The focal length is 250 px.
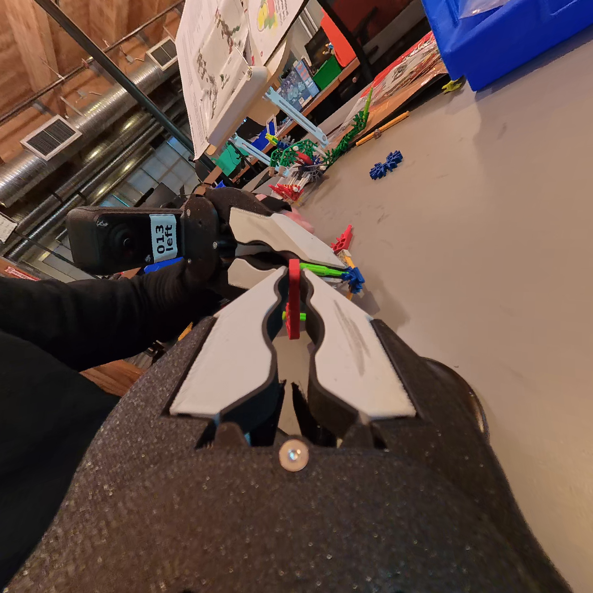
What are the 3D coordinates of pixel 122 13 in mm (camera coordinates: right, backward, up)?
(-2702, -3856, 4392)

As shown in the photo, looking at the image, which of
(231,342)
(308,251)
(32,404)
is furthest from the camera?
(32,404)

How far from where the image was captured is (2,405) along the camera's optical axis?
21.0cm

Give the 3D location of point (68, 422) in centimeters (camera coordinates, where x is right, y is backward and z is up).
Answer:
(-21.6, -23.6, -12.0)

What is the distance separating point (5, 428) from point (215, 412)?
0.267 meters

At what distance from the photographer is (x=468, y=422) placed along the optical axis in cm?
6.2

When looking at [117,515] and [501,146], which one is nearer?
[117,515]

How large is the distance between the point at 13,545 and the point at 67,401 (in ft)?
0.368

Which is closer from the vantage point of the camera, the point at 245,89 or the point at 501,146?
the point at 501,146

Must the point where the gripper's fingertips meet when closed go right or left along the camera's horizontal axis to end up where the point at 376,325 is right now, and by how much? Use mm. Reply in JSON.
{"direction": "right", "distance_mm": 29}

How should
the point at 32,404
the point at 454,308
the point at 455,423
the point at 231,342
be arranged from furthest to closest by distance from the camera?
the point at 32,404 → the point at 454,308 → the point at 231,342 → the point at 455,423

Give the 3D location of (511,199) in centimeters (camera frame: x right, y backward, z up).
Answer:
(13.0, -15.0, 5.9)

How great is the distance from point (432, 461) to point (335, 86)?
6.942 ft

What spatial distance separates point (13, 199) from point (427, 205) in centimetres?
567.7

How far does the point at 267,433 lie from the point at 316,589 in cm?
14.1

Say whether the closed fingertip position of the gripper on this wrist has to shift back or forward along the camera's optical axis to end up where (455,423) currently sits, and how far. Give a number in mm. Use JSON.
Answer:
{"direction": "back", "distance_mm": 91}

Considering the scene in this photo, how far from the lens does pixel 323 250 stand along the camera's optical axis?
0.544 feet

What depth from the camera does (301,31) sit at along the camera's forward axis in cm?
293.7

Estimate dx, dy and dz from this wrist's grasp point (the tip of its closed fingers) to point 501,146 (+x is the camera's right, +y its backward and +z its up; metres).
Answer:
(0.149, -0.029, 0.095)

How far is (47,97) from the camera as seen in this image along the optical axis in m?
3.748

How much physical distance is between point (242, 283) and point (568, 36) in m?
0.323

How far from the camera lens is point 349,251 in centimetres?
23.7

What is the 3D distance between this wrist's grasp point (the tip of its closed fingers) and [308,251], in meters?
0.020

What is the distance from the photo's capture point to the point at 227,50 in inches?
16.96

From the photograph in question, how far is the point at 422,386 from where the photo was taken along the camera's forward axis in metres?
0.071

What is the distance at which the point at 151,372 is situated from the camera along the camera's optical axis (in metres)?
0.074

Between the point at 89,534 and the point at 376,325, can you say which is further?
the point at 376,325
